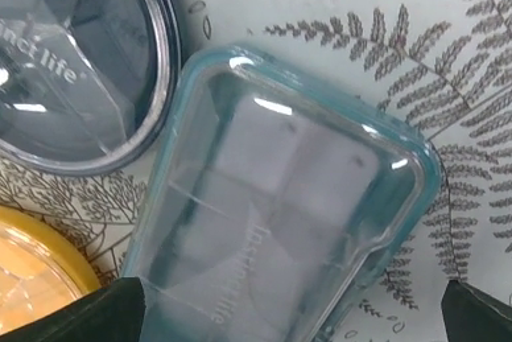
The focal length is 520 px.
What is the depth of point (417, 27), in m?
0.12
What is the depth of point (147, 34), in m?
0.12
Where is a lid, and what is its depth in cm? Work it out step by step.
Position in the image: (289, 189)
Edges: (149, 183), (366, 286)
Apparent span = sqrt((366 - 149)^2 + (286 - 183)^2) = 240 px
True span ≈ 6.7 cm
Distance from the camera = focal length * true span / apparent span = 520 * 6.7 / 240 = 14.5 cm
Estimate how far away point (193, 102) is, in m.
0.13
